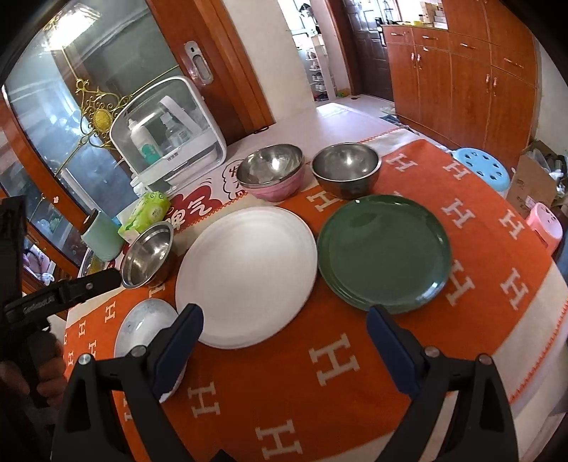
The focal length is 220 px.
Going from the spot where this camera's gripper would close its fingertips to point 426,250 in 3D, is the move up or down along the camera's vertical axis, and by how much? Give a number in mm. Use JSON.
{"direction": "up", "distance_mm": 30}

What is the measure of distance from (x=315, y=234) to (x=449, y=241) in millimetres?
198

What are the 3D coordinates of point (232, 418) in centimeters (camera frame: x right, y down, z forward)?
(-6.2, 20.4, 19.0)

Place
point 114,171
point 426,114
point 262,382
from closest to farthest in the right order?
1. point 262,382
2. point 114,171
3. point 426,114

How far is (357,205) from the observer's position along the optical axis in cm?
29.6

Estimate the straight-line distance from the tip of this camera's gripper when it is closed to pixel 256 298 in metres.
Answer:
0.158

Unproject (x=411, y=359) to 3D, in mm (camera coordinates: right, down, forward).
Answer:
(53, 47, 70)

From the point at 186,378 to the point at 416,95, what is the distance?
2240 millimetres

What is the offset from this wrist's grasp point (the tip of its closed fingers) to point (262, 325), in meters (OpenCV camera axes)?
(-0.029, 0.061, 0.119)

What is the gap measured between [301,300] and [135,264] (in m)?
0.357

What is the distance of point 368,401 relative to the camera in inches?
6.57

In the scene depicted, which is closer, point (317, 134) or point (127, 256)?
point (127, 256)

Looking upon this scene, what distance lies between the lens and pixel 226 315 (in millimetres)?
276

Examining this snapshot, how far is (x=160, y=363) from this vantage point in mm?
69

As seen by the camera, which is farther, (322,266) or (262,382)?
(322,266)

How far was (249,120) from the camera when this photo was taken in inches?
23.98

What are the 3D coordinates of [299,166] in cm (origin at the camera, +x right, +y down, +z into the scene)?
(2.3, -12.2, 32.5)

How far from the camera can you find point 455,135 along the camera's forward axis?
1178 mm

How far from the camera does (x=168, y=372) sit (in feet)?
0.242

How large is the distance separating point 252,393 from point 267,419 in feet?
0.121

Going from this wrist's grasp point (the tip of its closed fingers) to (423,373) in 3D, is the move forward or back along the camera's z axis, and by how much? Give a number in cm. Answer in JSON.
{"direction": "back", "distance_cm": 6.6}

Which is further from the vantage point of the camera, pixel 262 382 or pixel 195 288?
pixel 195 288

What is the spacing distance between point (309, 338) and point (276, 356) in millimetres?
43

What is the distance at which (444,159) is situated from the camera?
1.053 ft

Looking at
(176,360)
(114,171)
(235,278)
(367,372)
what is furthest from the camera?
(114,171)

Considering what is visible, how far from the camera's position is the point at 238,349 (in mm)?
244

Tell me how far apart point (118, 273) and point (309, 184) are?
0.333 m
